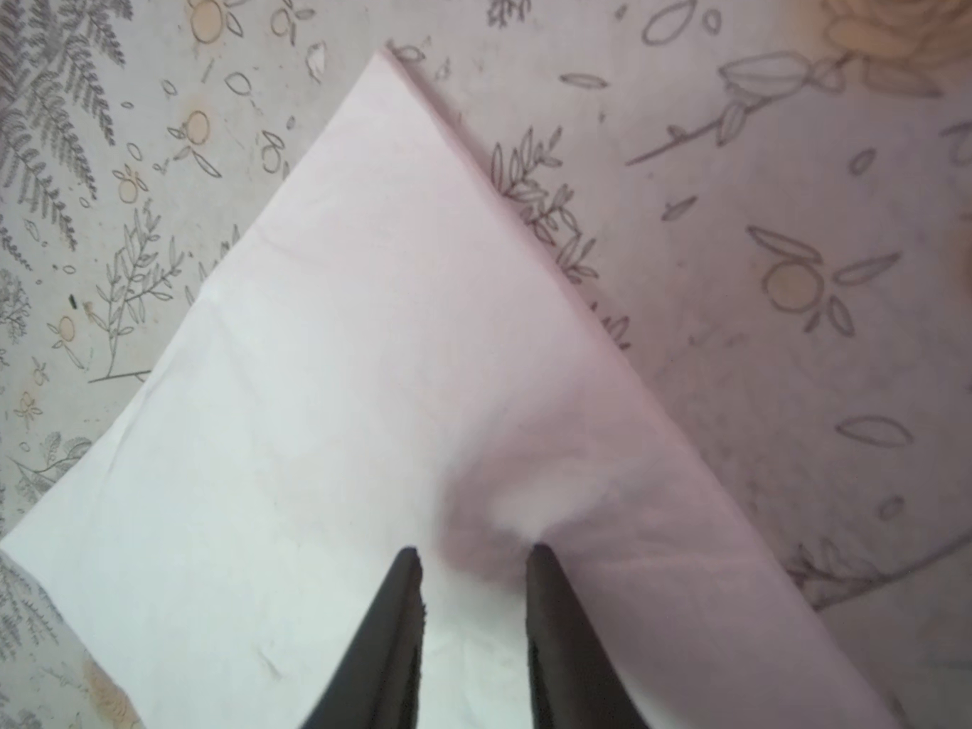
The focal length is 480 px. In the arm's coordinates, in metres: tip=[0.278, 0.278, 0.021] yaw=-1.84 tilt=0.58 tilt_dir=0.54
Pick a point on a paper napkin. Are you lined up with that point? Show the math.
Paper napkin: pixel (391, 369)
Going straight down, the gripper lands at: (485, 558)
Error right in the image ≈ -0.022 m
Error up in the image ≈ 0.037 m
Image right, in the arm's axes = (cos(yaw), sin(yaw)) = (cos(-1.84), sin(-1.84)) = (-0.266, -0.964)
Image up, in the arm's axes = (-sin(yaw), cos(yaw)) = (0.964, -0.266)
Move = error right × image right + error up × image up = -0.022 × (-0.266, -0.964) + 0.037 × (0.964, -0.266) = (0.042, 0.011) m
Target = tip + move = (0.278, 0.278) + (0.042, 0.011) = (0.320, 0.289) m
Length of the move = √(0.042² + 0.011²) = 0.043 m
Lined up (within 0.02 m)? 0.043 ≥ 0.02, so no
